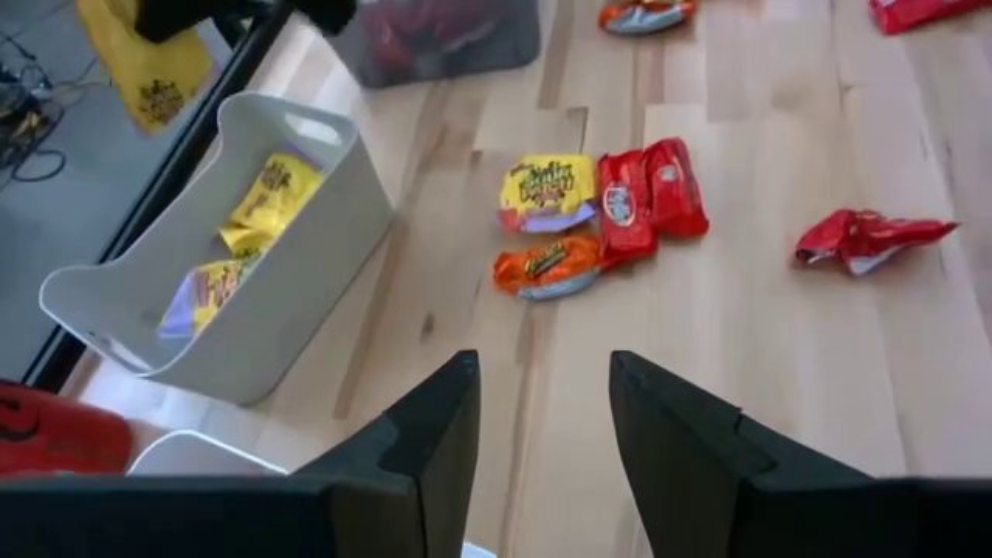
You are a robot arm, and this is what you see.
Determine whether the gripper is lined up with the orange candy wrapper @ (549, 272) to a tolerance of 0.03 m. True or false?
False
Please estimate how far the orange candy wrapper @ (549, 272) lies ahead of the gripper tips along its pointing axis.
The orange candy wrapper @ (549, 272): 199 mm.
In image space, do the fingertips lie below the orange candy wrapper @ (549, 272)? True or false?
True.
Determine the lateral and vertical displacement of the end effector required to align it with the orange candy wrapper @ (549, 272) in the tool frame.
Go 19 mm to the right and 44 mm down.
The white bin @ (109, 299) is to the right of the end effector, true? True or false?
False
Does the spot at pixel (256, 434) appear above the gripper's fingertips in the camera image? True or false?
False.
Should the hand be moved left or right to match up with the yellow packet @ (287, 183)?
The answer is left.
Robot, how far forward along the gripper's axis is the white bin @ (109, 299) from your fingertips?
The white bin @ (109, 299): 217 mm.
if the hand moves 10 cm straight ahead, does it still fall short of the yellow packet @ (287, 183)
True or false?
True
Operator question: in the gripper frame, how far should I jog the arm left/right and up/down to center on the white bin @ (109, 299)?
In the tool frame, pointing the fingers straight at the white bin @ (109, 299) calls for a shift of 277 mm to the left and 70 mm down.
